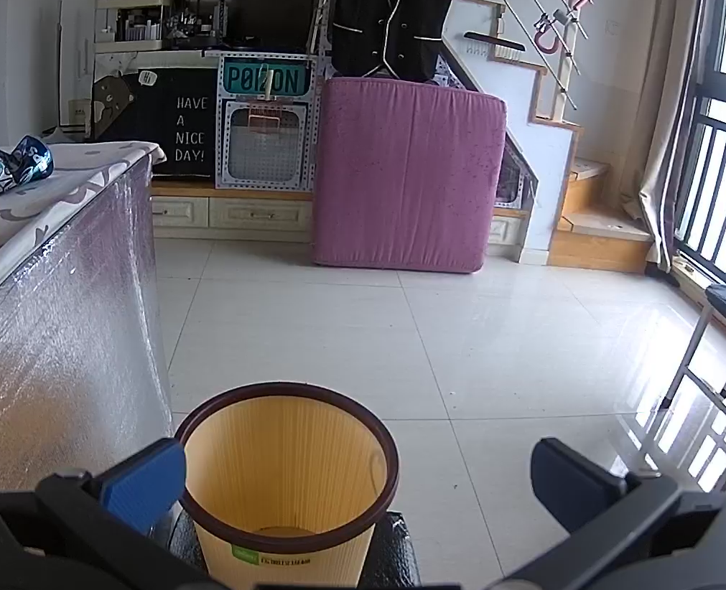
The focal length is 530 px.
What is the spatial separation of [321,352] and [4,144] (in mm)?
1827

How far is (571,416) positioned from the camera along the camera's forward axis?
1.492 metres

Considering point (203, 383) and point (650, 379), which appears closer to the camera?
point (203, 383)

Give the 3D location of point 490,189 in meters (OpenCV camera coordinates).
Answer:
(0.521, -0.434, 2.130)

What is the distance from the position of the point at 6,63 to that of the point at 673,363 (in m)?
3.122

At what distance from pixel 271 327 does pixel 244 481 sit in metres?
1.094

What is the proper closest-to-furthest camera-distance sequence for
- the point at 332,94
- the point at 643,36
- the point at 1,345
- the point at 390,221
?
the point at 1,345 < the point at 332,94 < the point at 390,221 < the point at 643,36

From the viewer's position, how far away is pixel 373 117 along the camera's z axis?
1968mm

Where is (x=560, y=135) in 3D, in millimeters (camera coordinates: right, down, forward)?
(889, -726, 2244)

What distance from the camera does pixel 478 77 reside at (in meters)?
2.102

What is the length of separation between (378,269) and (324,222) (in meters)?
0.317

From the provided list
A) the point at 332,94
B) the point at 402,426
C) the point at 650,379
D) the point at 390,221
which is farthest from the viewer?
the point at 390,221

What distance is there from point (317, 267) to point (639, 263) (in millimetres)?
1660

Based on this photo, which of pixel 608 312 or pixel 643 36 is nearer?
pixel 608 312

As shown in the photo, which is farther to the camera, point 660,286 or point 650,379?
point 660,286

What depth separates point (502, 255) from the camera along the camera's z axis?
2531 millimetres

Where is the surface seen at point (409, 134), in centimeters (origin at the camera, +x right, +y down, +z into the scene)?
(17.9, -61.8, 200.5)

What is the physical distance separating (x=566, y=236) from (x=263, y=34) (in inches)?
69.05

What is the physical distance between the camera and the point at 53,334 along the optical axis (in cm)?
44.0

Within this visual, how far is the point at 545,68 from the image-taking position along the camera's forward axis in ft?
6.908

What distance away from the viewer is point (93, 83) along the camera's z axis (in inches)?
81.69

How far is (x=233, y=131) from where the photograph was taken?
6.997ft

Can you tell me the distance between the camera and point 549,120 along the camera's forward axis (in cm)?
221.7
